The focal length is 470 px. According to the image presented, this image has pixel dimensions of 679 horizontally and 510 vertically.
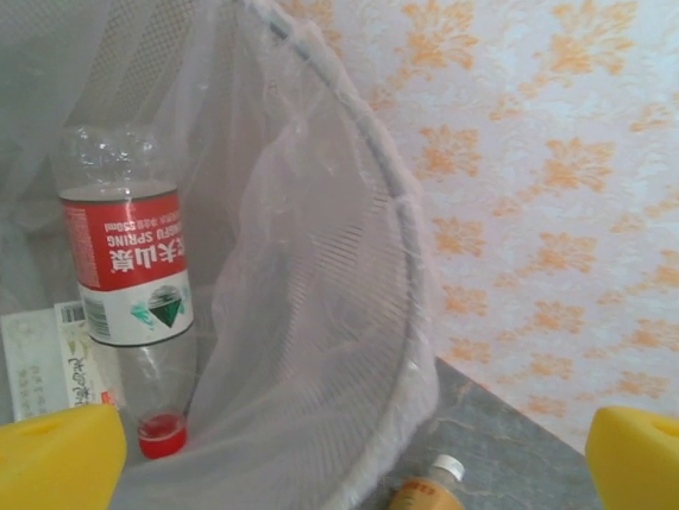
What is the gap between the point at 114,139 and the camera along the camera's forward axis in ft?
0.86

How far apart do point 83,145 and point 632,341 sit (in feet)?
1.67

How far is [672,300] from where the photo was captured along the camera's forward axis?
0.41 m

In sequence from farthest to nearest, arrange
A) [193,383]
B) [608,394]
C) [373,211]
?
[608,394]
[193,383]
[373,211]

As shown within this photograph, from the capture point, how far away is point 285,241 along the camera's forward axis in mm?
257

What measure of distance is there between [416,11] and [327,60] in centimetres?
11.3

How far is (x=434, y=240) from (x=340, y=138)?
0.24 metres

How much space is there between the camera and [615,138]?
1.065 feet

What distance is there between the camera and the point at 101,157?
0.845ft

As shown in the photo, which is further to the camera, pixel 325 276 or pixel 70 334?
pixel 70 334

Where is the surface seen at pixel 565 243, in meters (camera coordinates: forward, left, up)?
(0.404, -0.198, 0.010)

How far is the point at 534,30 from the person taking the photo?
0.957ft

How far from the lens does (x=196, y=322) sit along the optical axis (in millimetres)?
335

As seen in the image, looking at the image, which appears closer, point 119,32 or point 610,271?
point 119,32

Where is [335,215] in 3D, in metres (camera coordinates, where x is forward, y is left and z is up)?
(0.238, 0.002, 0.020)

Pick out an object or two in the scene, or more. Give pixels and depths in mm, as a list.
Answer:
- bin [393,212]: 223 mm

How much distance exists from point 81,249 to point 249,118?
0.404 feet

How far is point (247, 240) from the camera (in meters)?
0.27
